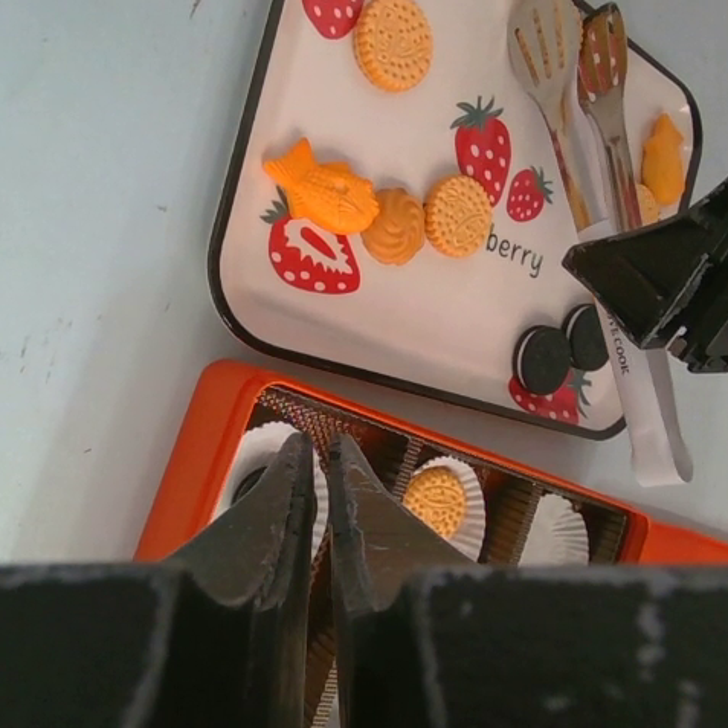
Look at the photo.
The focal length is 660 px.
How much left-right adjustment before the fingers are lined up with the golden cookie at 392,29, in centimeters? right by 3.7
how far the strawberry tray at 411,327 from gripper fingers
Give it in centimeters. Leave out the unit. 24.6
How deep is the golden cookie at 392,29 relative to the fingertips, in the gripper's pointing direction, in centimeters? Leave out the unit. 27.5
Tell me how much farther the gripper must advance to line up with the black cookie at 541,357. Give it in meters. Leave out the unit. 0.199
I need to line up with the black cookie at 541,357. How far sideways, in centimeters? right by 14.3
